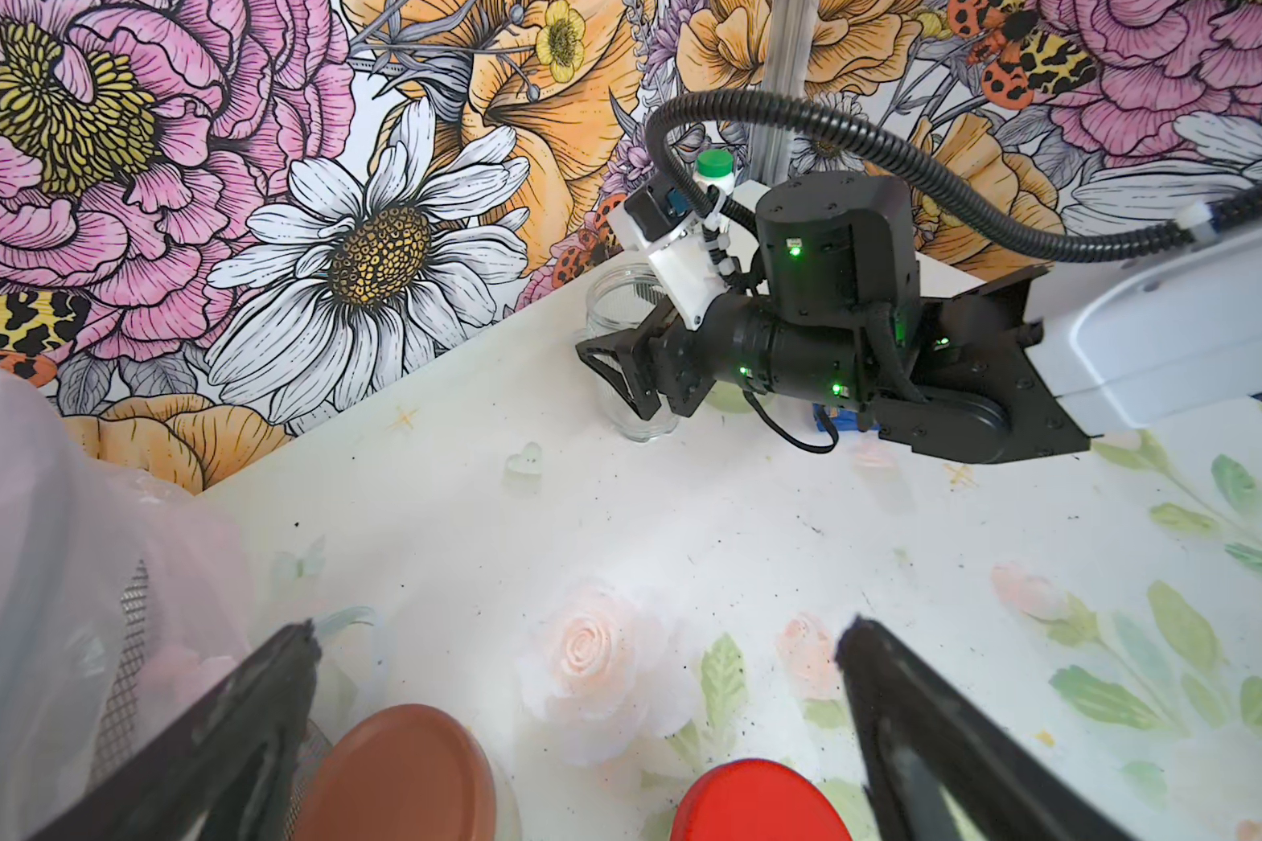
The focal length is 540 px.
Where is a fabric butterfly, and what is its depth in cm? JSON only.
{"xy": [1029, 59], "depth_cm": 53.1}
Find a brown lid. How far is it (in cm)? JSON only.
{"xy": [401, 789], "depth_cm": 23.4}
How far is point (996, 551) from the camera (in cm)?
39.7
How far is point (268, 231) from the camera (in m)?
0.430
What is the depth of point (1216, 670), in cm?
33.6
